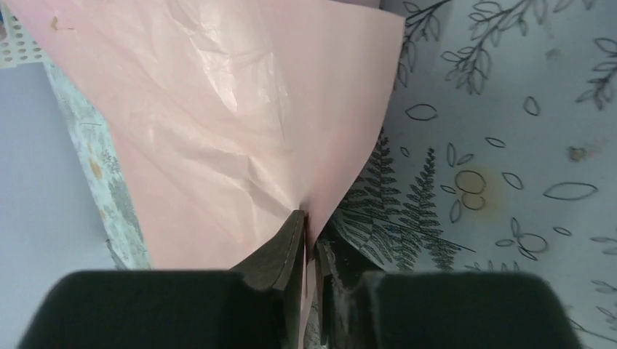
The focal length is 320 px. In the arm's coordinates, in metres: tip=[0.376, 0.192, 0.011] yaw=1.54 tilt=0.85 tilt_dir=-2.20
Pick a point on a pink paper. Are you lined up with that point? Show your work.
Pink paper: pixel (236, 87)
Spot straight below the gripper: (320, 210)
Offset right in the picture ≈ -0.043 m
Offset up in the picture ≈ 0.056 m
Picture right, in the arm's axes = (cos(yaw), sin(yaw)) = (cos(1.54), sin(1.54)) = (0.031, 1.000)
Picture up, in the arm's axes = (-sin(yaw), cos(yaw)) = (-1.000, 0.031)
Move = offset right × picture right + offset up × picture up = -0.043 × (0.031, 1.000) + 0.056 × (-1.000, 0.031) = (-0.057, -0.041) m
Goal = tip + move = (0.376, 0.192) + (-0.057, -0.041) = (0.319, 0.151) m
Length of the move = √((-0.057)² + (-0.041)²) = 0.070 m
Lined up (within 0.02 m)? 0.070 ≥ 0.02, so no
